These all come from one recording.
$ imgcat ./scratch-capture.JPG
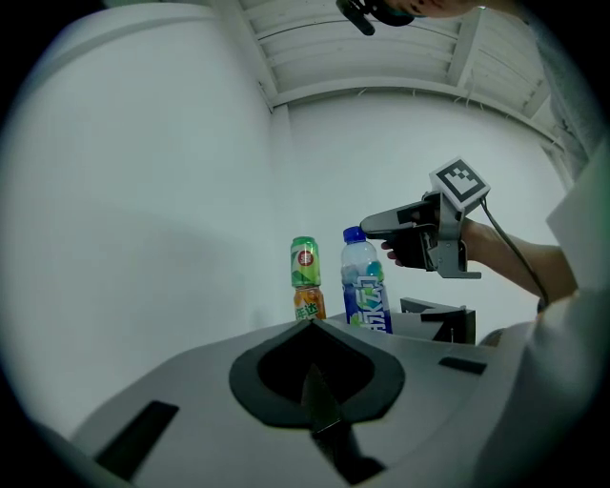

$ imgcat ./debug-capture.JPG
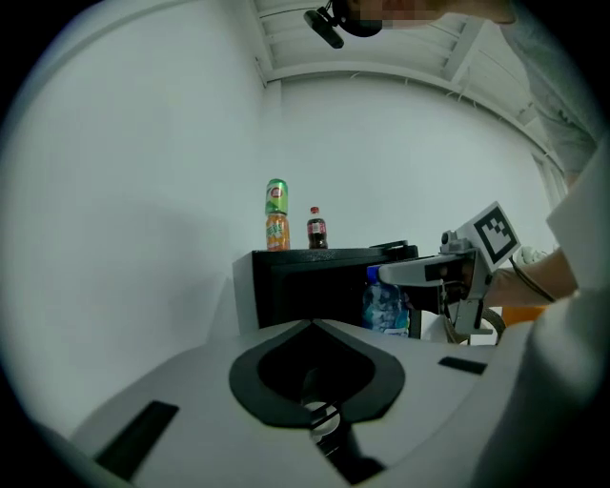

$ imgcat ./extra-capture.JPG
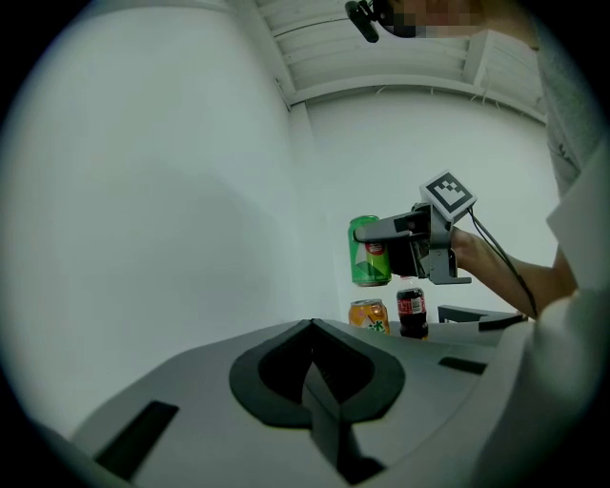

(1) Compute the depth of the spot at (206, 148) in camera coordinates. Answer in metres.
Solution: 0.223 metres.
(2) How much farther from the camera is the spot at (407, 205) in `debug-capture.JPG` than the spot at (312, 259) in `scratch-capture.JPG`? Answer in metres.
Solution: 0.471 metres.
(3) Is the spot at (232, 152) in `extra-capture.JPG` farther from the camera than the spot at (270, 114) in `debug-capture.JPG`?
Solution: No.
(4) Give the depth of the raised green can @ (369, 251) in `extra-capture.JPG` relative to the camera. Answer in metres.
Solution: 0.215 metres.
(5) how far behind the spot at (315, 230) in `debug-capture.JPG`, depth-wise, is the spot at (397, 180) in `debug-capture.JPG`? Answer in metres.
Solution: 0.349 metres.
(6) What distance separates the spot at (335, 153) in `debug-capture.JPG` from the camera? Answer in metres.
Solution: 0.836 metres.
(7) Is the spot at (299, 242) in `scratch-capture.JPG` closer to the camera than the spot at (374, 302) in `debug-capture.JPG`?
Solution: No.
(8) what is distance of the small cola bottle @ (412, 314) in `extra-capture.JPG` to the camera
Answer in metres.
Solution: 0.235 metres.
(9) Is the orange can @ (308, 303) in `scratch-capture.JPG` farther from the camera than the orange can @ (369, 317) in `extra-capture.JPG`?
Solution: Yes.
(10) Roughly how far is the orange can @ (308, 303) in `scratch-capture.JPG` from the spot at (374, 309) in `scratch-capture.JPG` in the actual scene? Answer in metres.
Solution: 0.128 metres.
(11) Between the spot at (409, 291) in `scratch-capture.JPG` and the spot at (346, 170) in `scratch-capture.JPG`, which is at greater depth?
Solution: The spot at (346, 170) in `scratch-capture.JPG`.
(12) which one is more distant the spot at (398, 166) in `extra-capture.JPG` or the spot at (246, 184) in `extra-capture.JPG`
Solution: The spot at (398, 166) in `extra-capture.JPG`.
